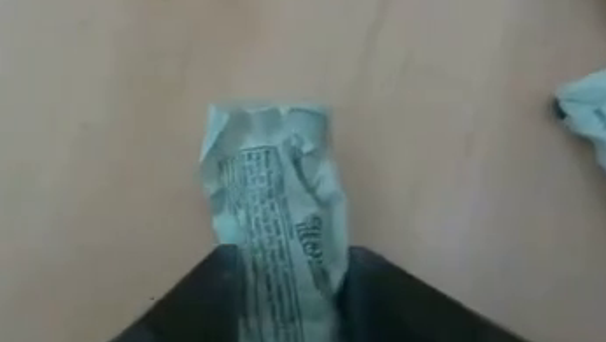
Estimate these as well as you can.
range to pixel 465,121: 4.4 inches
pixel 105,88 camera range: 4.4 inches
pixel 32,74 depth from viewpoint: 4.4 inches
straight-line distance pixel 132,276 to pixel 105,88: 1.5 inches
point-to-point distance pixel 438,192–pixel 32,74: 3.3 inches
